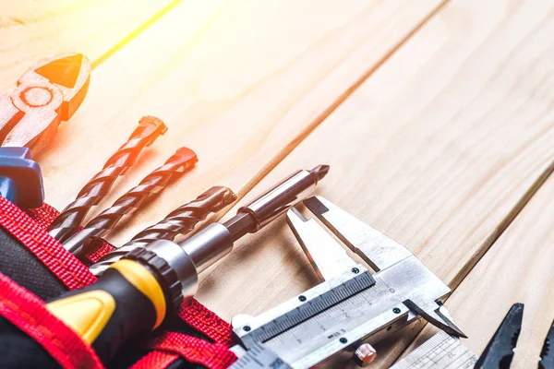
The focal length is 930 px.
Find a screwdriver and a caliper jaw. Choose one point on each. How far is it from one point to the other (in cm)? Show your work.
Screwdriver: pixel (168, 273), depth ~ 33.1 cm
Caliper jaw: pixel (382, 257), depth ~ 37.9 cm
Difference across the image ~ 8.1 cm
Depth difference = 37.9 - 33.1 = 4.8 cm
Distance = sqrt(difference across the image**2 + depth difference**2) = sqrt(8.1**2 + 4.8**2) = 9.4 cm
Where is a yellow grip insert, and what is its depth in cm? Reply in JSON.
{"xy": [85, 313], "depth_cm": 31.2}
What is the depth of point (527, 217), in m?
0.413
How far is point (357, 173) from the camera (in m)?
0.427
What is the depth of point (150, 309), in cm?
32.7
